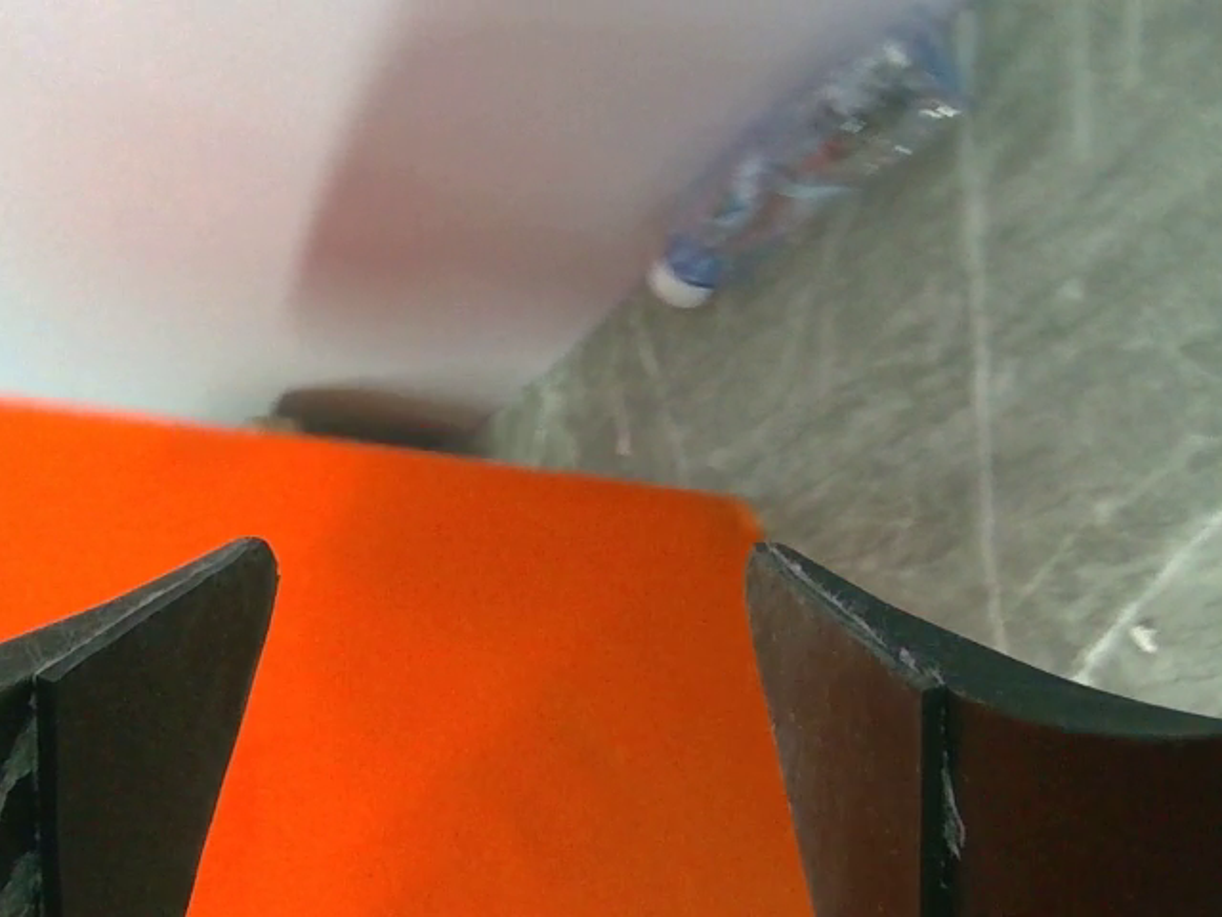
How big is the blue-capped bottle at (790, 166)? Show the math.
Real size ≈ 16.6 cm
Edge pixels: (654, 263), (952, 53)
Size in the image = sqrt((952 - 654)^2 + (263 - 53)^2) = 365 px
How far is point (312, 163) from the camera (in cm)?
40.1
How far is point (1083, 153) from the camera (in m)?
0.295
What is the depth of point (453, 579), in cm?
31.5
